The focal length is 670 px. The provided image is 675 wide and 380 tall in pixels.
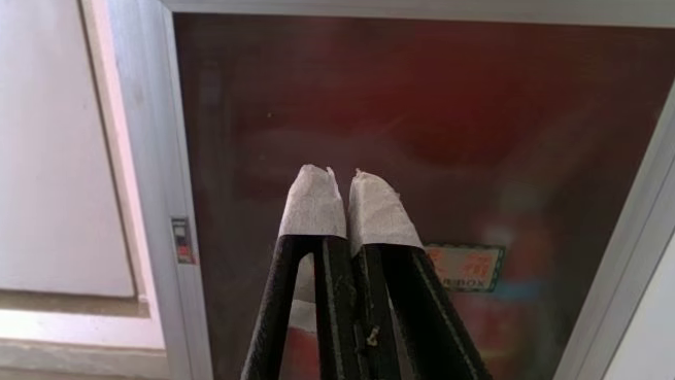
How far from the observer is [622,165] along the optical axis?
2.688ft

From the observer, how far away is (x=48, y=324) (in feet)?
4.300

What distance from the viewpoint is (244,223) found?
0.899 metres

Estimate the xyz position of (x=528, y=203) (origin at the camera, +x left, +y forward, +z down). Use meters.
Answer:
(-0.238, 0.861, 0.018)

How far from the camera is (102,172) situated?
3.673ft

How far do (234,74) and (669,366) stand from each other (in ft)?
2.081

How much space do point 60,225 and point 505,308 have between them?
31.06 inches

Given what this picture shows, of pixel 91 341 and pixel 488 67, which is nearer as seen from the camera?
pixel 488 67

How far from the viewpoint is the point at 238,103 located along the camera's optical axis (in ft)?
2.592

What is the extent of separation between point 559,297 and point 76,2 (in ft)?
2.630

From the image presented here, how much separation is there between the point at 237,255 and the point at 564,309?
0.469 meters

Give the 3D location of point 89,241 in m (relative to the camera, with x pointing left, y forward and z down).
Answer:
(0.465, 1.217, 0.096)

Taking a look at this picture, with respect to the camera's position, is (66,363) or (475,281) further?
(66,363)

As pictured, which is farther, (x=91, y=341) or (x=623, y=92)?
(x=91, y=341)

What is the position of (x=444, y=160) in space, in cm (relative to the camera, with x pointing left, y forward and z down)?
(-12.8, 82.7, -3.5)

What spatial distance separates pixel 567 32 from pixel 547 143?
0.451 ft

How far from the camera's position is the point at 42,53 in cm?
99.0

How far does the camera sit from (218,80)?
0.772 metres

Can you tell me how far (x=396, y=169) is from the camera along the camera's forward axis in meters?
0.841

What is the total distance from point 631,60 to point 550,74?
3.22 inches

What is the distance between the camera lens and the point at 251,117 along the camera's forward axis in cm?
80.1
